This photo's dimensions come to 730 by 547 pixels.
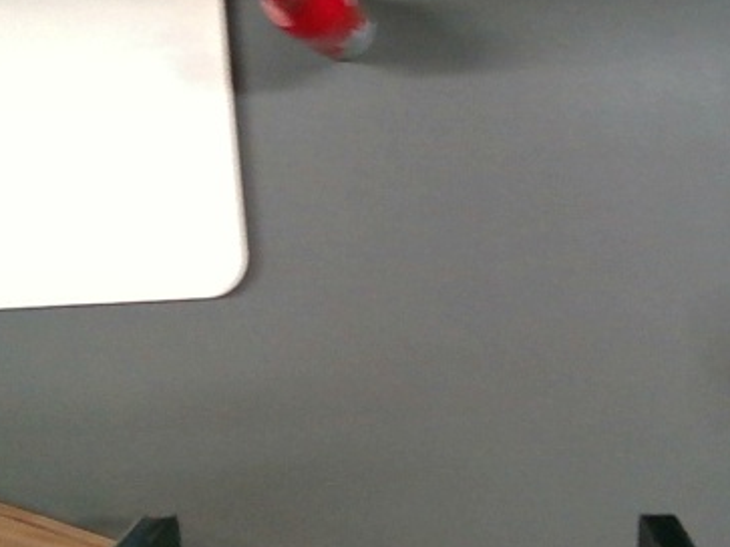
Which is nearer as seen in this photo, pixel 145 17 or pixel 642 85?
pixel 642 85

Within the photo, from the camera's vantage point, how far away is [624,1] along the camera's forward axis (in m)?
0.565

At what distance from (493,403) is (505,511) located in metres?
0.094

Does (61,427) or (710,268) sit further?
(61,427)

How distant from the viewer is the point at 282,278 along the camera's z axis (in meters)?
0.634

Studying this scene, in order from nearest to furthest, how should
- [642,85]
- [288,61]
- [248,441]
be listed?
[642,85], [288,61], [248,441]

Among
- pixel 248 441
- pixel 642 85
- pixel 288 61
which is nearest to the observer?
pixel 642 85

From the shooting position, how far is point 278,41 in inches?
23.88

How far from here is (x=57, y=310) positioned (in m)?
0.664

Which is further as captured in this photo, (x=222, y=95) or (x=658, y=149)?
(x=222, y=95)

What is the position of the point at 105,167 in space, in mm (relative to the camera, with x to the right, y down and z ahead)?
(-205, -84, 640)

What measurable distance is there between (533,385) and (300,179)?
9.77 inches

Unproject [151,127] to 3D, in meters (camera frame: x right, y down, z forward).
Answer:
(-0.166, -0.115, 0.630)

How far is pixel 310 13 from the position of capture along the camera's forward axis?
0.463 meters

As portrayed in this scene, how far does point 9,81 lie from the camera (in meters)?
0.641

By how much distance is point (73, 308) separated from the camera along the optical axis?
662 millimetres

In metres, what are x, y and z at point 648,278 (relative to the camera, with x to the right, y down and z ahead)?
(0.224, 0.004, 0.592)

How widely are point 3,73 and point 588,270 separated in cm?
48.8

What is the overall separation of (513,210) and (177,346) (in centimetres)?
29.5

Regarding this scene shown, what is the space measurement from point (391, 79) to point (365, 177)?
0.079 metres

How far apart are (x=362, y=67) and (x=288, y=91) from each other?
0.061 m

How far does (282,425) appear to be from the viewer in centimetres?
65.2

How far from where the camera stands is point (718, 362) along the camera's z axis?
594 mm
